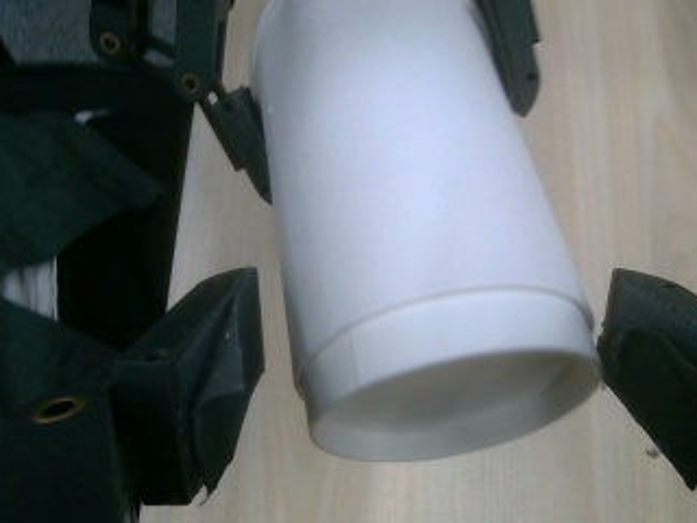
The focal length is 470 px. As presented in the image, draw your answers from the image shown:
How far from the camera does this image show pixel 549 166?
0.23m

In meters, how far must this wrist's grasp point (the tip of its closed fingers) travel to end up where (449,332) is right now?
0.04

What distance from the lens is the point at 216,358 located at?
7.9 cm

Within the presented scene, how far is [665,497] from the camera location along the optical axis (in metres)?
0.20

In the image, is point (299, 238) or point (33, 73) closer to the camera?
point (299, 238)

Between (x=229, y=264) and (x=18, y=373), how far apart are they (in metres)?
0.15

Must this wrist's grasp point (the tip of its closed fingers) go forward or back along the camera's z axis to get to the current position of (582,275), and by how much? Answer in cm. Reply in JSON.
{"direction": "forward", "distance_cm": 11.2}

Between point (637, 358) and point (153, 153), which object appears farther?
point (153, 153)

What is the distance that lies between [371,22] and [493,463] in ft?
0.59

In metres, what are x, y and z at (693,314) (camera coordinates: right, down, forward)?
(0.055, 0.008, 0.070)

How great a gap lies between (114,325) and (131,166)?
11.2 cm

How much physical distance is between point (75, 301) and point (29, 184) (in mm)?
80

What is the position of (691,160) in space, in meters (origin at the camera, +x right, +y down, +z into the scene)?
(0.185, -0.055, 0.240)

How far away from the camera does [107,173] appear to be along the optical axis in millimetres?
331

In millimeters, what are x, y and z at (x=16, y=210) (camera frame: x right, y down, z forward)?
(-198, -31, 298)

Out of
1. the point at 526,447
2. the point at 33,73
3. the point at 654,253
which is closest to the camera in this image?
the point at 526,447

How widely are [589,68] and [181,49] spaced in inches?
8.63

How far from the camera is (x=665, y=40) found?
0.839 feet

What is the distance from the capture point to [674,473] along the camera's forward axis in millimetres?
205

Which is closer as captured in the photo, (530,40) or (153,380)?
(153,380)

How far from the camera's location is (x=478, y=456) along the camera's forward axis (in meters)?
0.20

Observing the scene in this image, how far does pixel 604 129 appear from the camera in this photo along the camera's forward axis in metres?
0.24

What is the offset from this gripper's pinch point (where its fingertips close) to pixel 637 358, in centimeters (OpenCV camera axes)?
(3.4, 0.9, -3.0)

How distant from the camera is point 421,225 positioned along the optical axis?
0.09 metres

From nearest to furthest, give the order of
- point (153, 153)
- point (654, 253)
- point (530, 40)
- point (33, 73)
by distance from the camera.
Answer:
1. point (530, 40)
2. point (654, 253)
3. point (153, 153)
4. point (33, 73)

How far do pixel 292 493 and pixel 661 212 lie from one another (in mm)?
224

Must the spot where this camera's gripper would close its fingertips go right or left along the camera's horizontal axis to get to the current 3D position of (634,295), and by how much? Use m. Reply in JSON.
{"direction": "right", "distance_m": 0.035}
